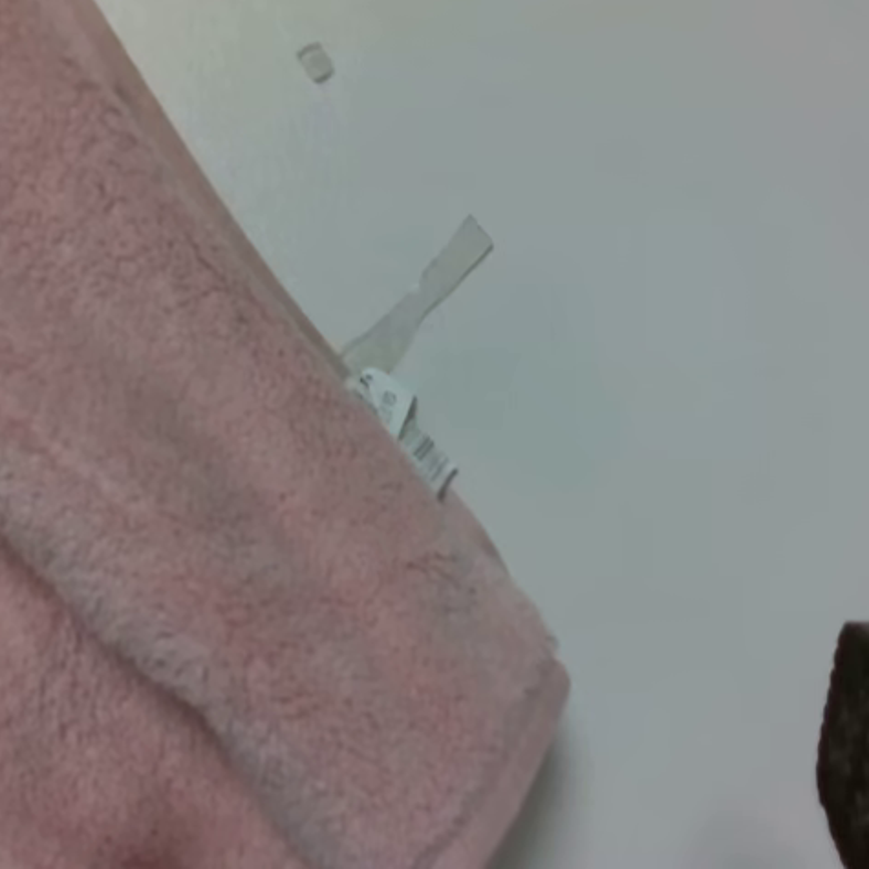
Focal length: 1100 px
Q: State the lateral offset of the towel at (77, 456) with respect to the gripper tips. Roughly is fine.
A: 2 inches to the left
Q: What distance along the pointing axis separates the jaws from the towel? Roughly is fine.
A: 2 inches
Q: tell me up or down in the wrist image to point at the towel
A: up
